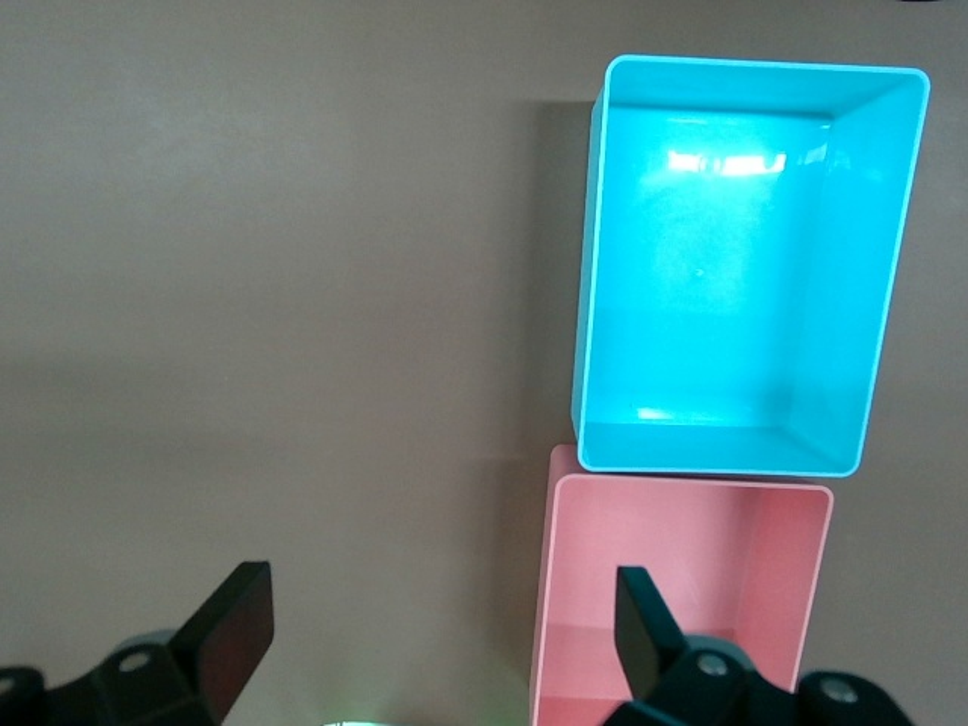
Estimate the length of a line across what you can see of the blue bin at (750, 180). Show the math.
True size ≈ 32.0 cm
Edge pixels: (734, 473), (763, 62)
Size in the image = √((763 − 734)² + (473 − 62)²) = 412 px
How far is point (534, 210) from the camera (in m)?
0.534
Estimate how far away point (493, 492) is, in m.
0.595
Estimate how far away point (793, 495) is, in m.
0.544
